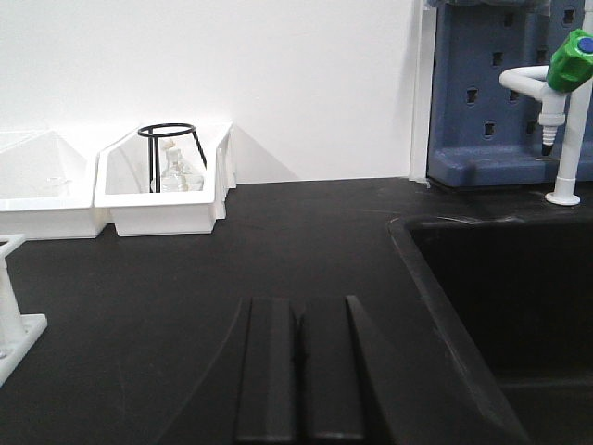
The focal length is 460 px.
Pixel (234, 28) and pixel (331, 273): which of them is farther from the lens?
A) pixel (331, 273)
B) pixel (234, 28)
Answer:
B)
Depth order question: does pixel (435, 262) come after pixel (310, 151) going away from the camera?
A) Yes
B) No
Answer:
B)
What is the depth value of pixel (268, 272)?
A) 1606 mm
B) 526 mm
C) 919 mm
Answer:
B)
